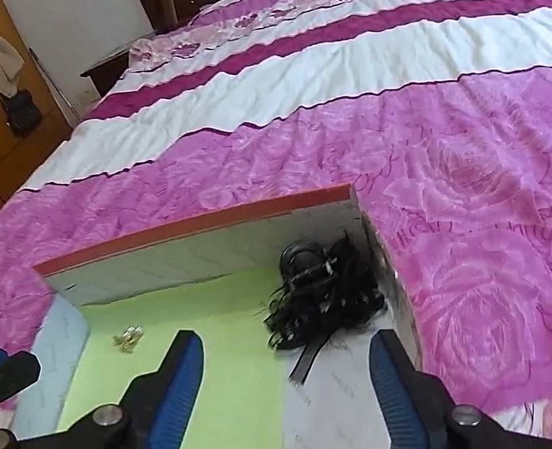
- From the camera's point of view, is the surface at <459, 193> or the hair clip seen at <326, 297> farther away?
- The surface at <459, 193>.
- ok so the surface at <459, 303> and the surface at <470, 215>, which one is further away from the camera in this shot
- The surface at <470, 215>.
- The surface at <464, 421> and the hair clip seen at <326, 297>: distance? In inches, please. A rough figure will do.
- 7 inches.
